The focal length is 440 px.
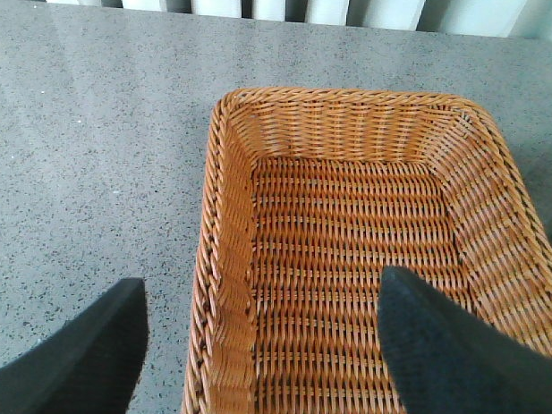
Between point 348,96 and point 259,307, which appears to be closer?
point 259,307

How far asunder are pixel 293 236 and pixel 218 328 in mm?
119

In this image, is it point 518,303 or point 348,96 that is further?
point 348,96

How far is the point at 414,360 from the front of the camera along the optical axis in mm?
94

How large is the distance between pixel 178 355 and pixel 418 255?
0.202 meters

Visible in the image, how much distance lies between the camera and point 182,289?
13.56 inches

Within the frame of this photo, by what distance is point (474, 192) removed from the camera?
14.59 inches

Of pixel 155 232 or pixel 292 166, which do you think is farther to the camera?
pixel 292 166

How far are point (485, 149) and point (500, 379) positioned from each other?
1.133ft

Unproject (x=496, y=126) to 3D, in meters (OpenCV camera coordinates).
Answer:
(0.191, -0.070, 0.381)

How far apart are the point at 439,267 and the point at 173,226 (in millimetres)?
223

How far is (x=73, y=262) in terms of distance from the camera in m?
0.350

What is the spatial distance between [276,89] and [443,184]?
17.5cm

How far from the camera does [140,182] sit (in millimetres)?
399

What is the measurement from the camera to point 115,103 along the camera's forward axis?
0.456 m

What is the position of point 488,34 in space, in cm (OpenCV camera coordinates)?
(28.2, -22.9, 57.8)

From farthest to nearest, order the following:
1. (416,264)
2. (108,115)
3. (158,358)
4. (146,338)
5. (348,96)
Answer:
(108,115) → (348,96) → (416,264) → (158,358) → (146,338)

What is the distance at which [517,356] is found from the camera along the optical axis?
74 millimetres

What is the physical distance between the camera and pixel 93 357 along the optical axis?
81 millimetres

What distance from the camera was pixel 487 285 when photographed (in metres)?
0.339

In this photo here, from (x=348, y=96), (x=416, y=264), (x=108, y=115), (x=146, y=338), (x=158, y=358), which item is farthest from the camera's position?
(x=108, y=115)

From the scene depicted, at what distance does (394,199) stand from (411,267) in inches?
2.59

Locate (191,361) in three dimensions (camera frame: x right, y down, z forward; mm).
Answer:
(-47, 86, 250)
